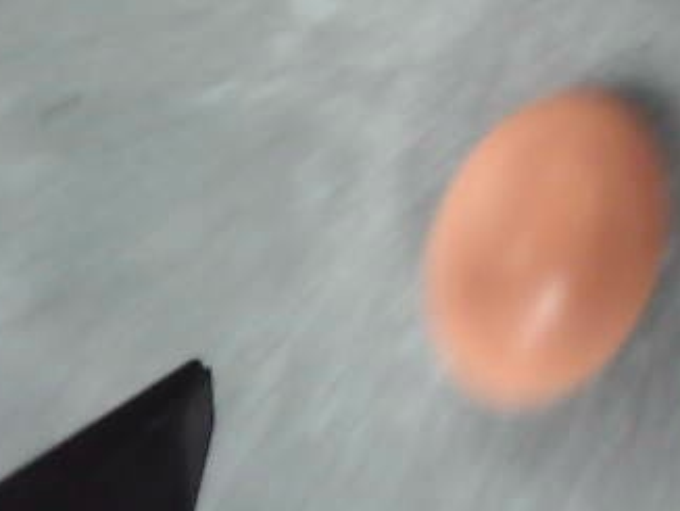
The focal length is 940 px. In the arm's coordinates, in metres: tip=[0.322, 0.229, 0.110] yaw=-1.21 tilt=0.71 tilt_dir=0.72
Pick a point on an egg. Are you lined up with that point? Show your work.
Egg: at (549, 228)
Where the gripper would land if lowered vertically: (535, 403)
Error right in the image ≈ 0.006 m
Error up in the image ≈ 0.029 m
Image right, in the arm's axes = (cos(yaw), sin(yaw)) = (cos(-1.21), sin(-1.21)) = (0.353, -0.936)
Image up, in the arm's axes = (-sin(yaw), cos(yaw)) = (0.936, 0.353)
Move = error right × image right + error up × image up = 0.006 × (0.353, -0.936) + 0.029 × (0.936, 0.353) = (0.029, 0.005) m
New position = tip + move = (0.322, 0.229) + (0.029, 0.005) = (0.351, 0.234) m
Length of the move = √(0.029² + 0.005²) = 0.029 m
Lined up (within 0.02 m)? 0.029 ≥ 0.02, so no
